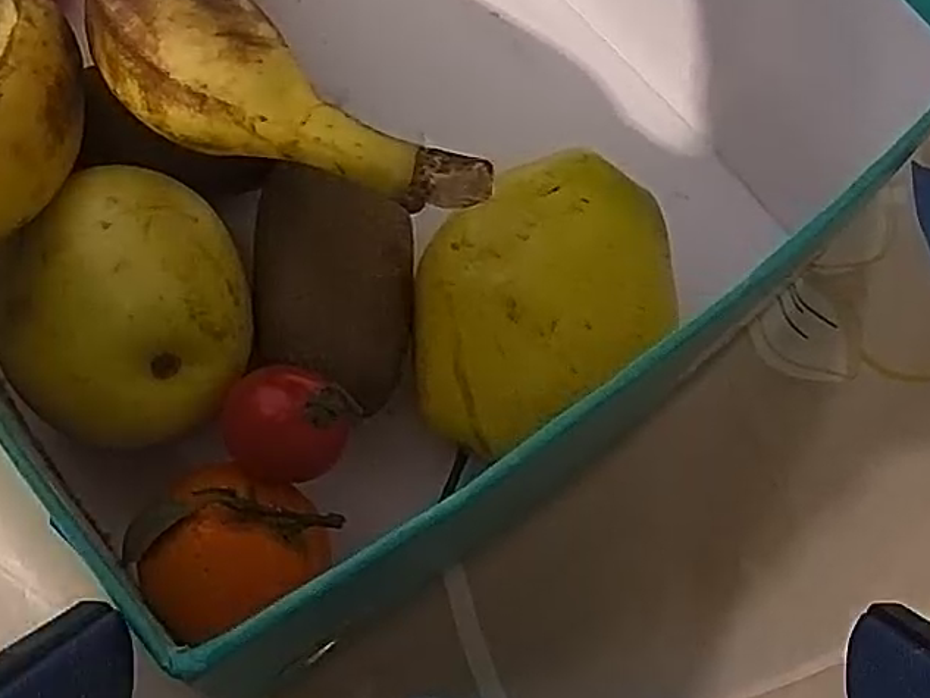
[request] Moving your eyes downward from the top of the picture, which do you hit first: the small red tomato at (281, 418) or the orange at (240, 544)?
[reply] the small red tomato
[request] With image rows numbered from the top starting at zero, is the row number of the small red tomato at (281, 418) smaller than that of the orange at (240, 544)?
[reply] yes
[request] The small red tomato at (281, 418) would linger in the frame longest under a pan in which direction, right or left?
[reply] left
